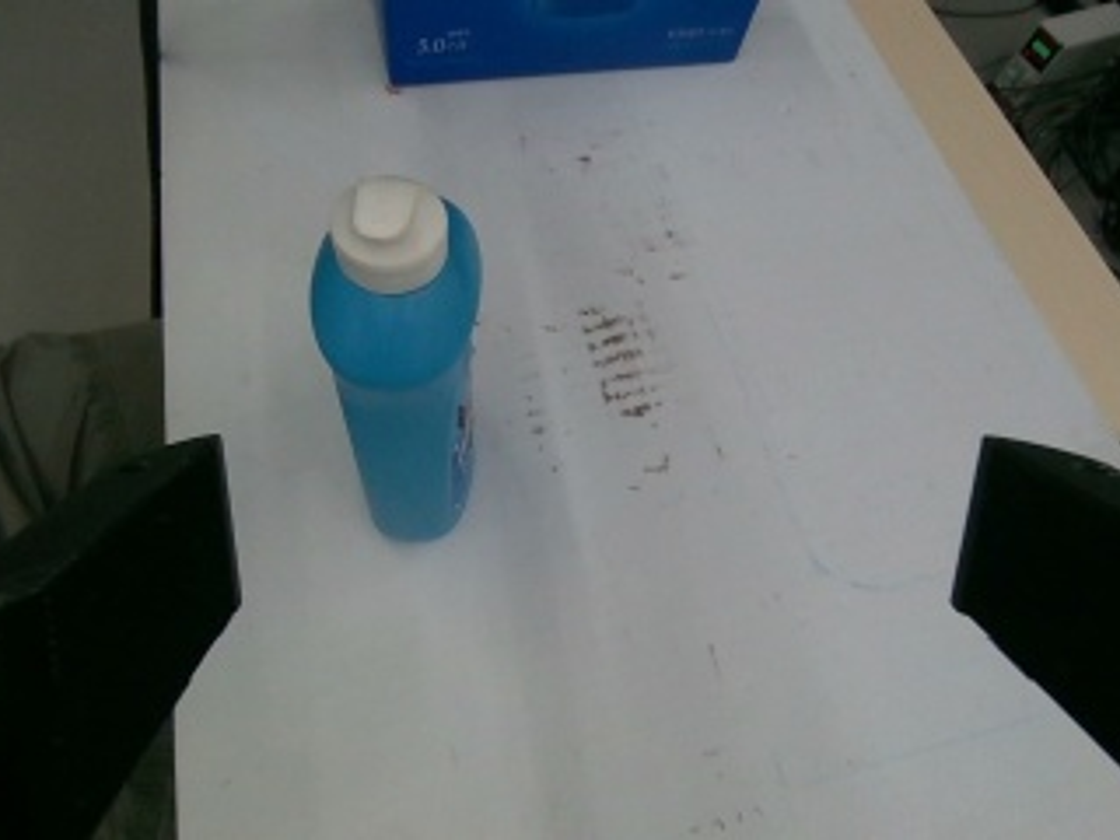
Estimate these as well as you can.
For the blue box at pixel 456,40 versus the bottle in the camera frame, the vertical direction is up.
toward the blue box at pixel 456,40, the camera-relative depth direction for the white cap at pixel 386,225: farther
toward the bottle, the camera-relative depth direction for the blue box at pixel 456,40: closer
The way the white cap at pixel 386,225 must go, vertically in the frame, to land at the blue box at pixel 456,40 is up.
